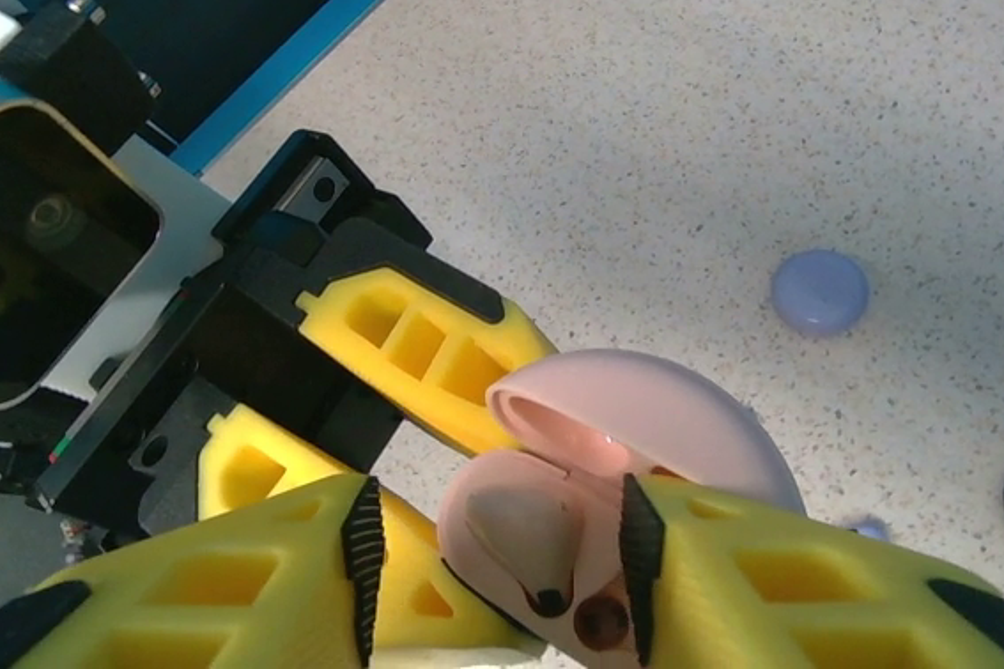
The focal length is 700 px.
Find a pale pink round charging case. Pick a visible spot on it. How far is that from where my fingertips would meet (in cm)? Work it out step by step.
Where the fingertips would meet: at (501, 508), depth ≈ 9.3 cm
Pale pink round charging case: at (597, 416), depth ≈ 9.1 cm
Forward = object depth - fingertip depth = 9.1 - 9.3 = -0.2 cm
Right of the fingertips ≈ 1.3 cm
Down from the fingertips ≈ -1.3 cm
Total distance = √(forward² + right² + down²) = √((-0.2)² + 1.3² + (-1.3)²) = 1.8 cm
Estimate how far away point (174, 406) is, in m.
0.13
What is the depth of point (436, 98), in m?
0.58
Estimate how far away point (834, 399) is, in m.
0.37
